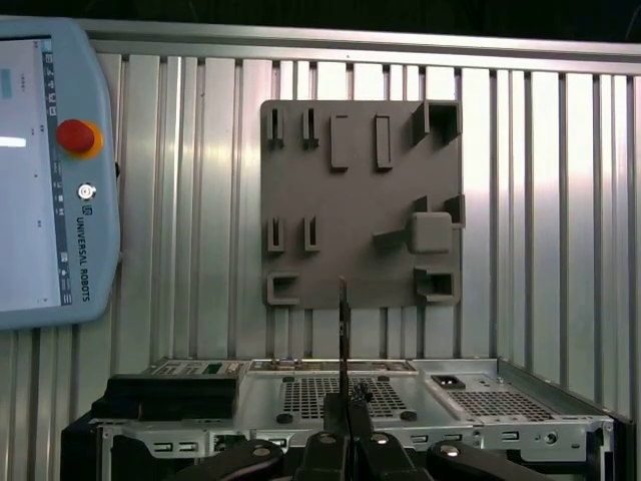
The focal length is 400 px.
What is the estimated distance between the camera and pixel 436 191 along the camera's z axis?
418 millimetres

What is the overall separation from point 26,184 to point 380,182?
0.344 meters

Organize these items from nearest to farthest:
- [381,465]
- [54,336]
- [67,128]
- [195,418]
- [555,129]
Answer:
[381,465], [195,418], [67,128], [54,336], [555,129]

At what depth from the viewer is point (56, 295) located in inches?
14.60

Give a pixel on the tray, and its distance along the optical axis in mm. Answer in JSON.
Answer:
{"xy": [351, 200], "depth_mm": 412}

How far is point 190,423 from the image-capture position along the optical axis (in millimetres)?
246

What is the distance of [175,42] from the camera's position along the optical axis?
1.375ft

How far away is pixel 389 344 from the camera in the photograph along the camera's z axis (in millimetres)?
415

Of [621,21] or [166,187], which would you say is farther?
[621,21]

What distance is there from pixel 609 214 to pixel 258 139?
0.391 m

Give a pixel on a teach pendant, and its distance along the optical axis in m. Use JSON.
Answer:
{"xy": [50, 170], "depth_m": 0.372}

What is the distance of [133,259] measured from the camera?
1.326 ft

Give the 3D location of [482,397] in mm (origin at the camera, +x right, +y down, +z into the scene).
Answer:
(139, 131, 337)

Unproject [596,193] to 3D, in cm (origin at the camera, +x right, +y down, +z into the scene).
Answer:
(30.4, -5.6, 43.3)

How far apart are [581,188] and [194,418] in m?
0.444

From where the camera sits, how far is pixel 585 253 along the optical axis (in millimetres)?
430

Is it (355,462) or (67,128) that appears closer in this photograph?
(355,462)

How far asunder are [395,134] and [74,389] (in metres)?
0.420

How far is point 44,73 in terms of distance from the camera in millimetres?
374
